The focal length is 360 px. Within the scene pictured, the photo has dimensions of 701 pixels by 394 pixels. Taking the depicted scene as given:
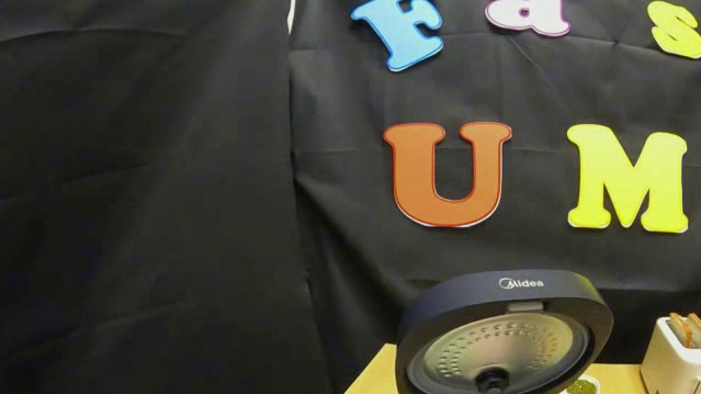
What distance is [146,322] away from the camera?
60.9 cm

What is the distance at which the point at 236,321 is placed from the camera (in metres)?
0.762

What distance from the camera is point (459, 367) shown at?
0.998ft

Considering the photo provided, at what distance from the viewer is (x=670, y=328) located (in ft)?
1.379

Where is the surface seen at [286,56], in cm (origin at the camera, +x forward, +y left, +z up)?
(90.9, 19.0, 45.4)

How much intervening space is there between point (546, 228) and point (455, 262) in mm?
240

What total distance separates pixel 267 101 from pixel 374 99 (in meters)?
0.273

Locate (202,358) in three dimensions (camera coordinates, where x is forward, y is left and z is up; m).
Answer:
(0.683, 0.362, -0.395)

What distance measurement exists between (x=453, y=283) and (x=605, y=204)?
658 mm

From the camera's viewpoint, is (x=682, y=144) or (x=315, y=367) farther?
(x=315, y=367)

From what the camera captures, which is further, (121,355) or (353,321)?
(353,321)

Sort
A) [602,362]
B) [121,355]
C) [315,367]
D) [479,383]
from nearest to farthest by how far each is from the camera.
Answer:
1. [479,383]
2. [121,355]
3. [602,362]
4. [315,367]

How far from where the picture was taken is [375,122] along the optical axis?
0.877 meters

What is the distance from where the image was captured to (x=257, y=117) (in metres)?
0.845

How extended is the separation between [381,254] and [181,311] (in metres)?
0.505

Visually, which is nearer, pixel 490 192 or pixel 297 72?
pixel 490 192

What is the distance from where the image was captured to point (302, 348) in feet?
2.892

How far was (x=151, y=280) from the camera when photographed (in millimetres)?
637

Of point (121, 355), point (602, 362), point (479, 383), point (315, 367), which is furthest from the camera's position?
point (315, 367)

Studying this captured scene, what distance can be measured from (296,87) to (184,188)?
43.0 cm

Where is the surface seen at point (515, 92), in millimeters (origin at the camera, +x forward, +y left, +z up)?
(756, -379, 307)

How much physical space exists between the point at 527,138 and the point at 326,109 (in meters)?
0.507

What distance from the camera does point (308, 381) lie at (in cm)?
87.7
